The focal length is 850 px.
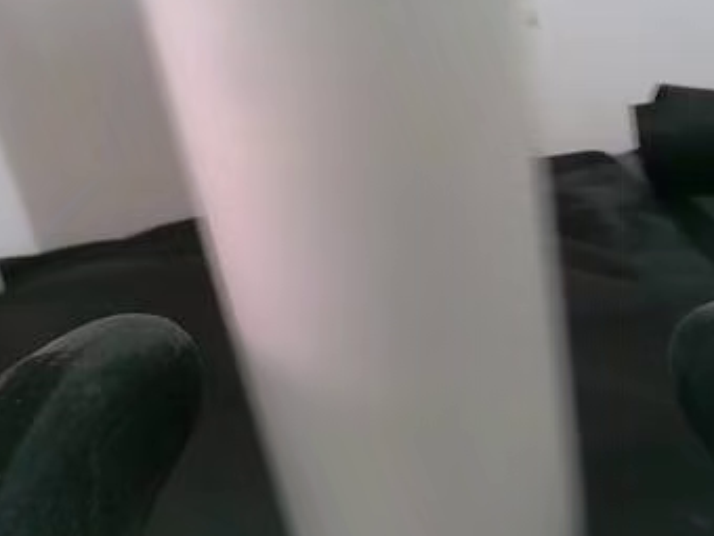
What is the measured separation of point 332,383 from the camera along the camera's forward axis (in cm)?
7.9

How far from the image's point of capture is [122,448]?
7.8 cm

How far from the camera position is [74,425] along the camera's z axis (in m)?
0.072

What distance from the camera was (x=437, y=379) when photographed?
8.9 centimetres

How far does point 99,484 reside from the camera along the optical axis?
73 millimetres

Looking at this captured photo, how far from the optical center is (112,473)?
76 millimetres

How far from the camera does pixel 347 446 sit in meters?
0.084

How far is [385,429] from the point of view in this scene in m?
0.088

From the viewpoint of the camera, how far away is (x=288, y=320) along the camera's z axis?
0.077m
